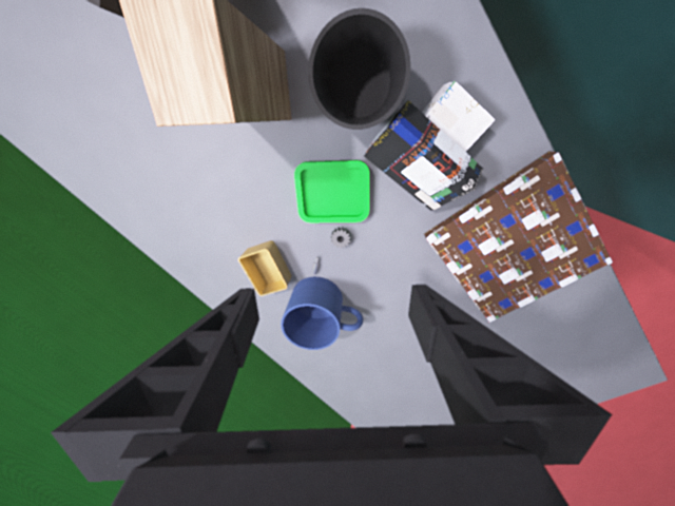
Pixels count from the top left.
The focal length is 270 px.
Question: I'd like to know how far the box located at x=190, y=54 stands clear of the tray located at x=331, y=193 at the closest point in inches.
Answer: 2

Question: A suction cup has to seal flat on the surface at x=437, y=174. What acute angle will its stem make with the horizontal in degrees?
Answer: 46

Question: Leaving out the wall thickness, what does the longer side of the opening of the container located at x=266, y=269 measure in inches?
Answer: 3

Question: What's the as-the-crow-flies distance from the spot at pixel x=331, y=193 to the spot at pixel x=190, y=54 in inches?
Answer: 9

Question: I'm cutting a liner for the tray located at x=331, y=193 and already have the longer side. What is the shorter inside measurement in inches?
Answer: 3

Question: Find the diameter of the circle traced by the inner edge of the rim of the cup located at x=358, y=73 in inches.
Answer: 3

